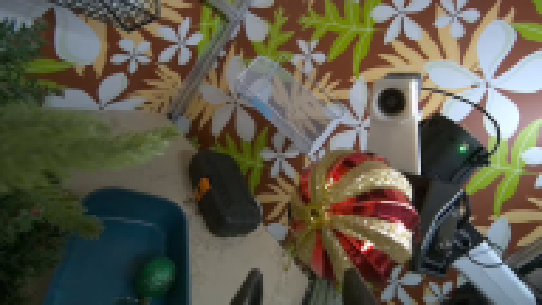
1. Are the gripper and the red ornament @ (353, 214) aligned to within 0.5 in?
No
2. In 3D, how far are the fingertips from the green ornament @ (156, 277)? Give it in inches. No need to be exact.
15 in
